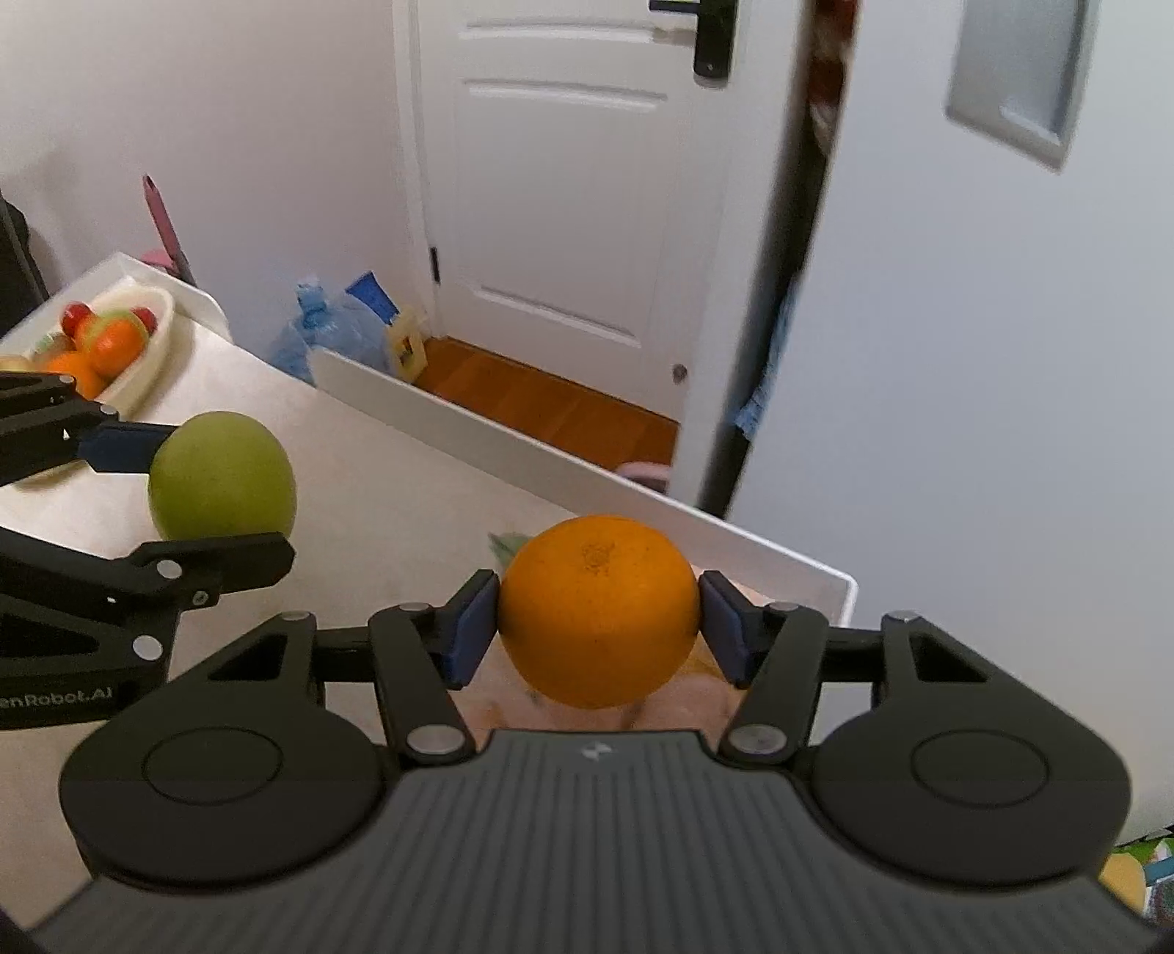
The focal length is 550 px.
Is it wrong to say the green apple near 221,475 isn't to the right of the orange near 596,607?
No.
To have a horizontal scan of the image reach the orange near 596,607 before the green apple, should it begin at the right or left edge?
Right.
